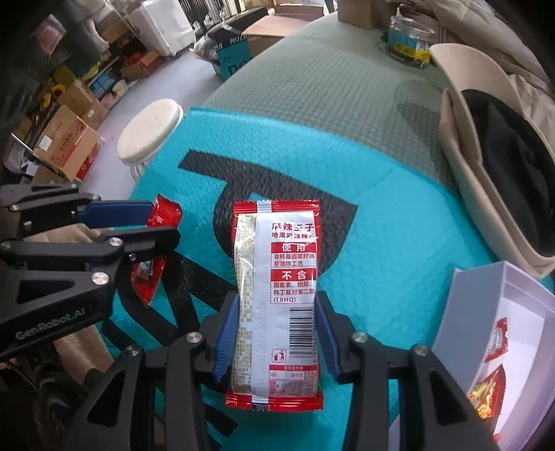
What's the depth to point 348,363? 0.065 metres
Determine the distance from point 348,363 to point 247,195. 0.141 metres
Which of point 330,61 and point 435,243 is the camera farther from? point 330,61
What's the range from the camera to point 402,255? 0.138 metres
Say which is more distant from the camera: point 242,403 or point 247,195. point 247,195
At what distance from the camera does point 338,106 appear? 0.197 metres
